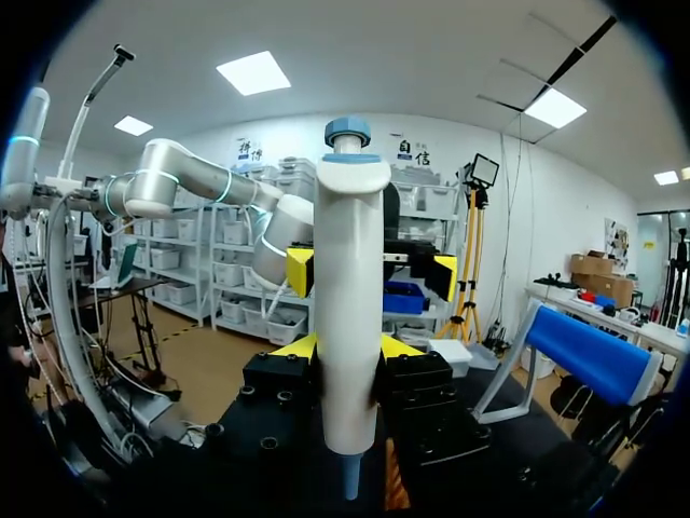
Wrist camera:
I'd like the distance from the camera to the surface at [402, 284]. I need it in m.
2.30 m

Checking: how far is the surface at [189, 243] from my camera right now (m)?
2.04 m

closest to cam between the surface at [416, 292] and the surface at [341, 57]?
the surface at [341, 57]

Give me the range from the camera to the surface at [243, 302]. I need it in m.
2.18 m

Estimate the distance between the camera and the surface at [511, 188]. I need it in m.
2.15 m

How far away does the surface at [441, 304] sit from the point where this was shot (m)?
2.05 m

